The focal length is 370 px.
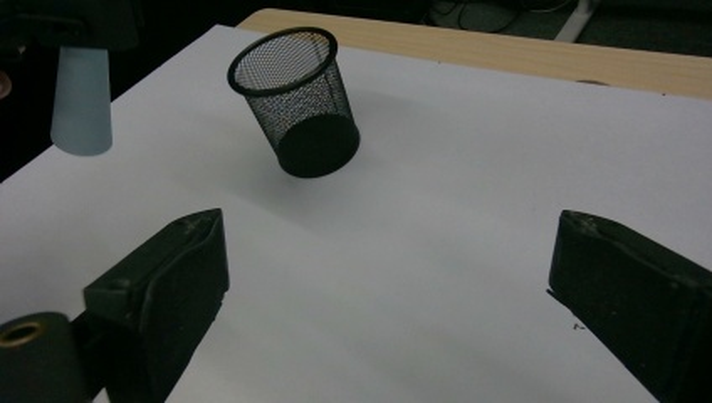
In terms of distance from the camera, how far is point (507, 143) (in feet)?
1.004

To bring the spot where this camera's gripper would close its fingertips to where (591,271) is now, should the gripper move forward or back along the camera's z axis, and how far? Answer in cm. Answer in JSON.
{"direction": "back", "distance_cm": 3.3}

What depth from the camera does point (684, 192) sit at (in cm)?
24.6

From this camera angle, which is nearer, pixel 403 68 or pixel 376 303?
pixel 376 303

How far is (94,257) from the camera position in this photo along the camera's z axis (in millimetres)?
334

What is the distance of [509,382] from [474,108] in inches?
9.22

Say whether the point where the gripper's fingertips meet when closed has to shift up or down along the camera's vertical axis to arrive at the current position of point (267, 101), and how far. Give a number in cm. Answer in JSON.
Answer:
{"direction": "up", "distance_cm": 7.9}

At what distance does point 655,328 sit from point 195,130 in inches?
17.45

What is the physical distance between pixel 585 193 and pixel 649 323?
8.88 inches

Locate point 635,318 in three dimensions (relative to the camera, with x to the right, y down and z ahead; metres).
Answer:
(0.054, 0.023, 0.070)

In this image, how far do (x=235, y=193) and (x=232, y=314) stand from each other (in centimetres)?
12.0

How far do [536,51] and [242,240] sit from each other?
14.63 inches

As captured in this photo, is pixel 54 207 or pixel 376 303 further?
pixel 54 207

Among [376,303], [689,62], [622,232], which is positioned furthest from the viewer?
[689,62]

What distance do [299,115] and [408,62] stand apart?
0.187 m

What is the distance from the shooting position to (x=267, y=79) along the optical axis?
32.3 centimetres

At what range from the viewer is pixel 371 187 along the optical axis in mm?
312

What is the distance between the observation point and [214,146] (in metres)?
0.396

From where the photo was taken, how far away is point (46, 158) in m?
0.457

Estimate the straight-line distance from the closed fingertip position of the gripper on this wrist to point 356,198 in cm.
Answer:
19.6

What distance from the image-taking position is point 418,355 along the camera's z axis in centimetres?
22.3

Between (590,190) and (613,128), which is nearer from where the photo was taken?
(590,190)

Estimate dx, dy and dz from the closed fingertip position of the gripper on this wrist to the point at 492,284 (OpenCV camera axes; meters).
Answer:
(0.081, 0.048, 0.126)

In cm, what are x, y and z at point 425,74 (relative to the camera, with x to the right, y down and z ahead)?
(7.5, -13.4, 38.8)

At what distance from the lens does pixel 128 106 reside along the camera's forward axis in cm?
49.2

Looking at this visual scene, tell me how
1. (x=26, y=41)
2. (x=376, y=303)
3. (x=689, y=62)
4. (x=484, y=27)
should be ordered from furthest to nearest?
(x=484, y=27) → (x=689, y=62) → (x=376, y=303) → (x=26, y=41)

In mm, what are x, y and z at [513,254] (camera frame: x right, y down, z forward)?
(107, 36, 247)
